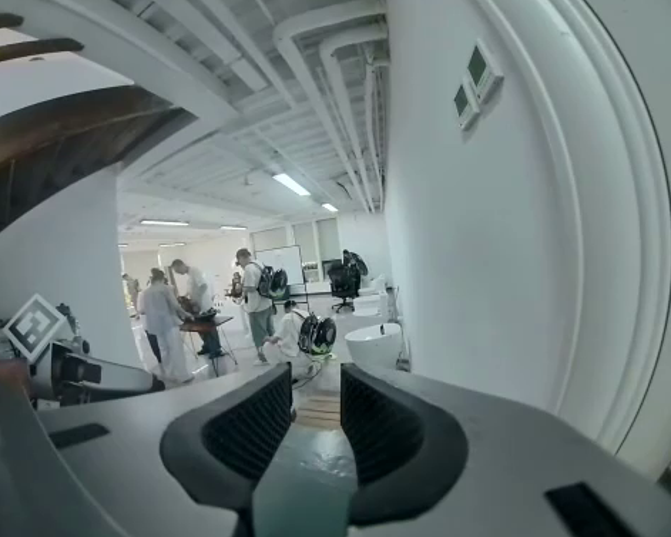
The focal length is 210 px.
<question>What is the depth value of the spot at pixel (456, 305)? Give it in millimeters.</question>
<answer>approx. 703 millimeters</answer>
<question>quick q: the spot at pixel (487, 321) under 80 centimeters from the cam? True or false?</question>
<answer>true</answer>
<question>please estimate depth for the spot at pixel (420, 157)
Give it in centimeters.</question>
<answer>approx. 88.7 centimeters</answer>
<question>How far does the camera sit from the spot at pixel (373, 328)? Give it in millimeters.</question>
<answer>approx. 2671 millimeters</answer>
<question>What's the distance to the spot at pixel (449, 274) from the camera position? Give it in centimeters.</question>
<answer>approx. 75.5 centimeters</answer>
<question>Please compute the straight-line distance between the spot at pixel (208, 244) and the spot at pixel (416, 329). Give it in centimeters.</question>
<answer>approx. 424.0 centimeters</answer>
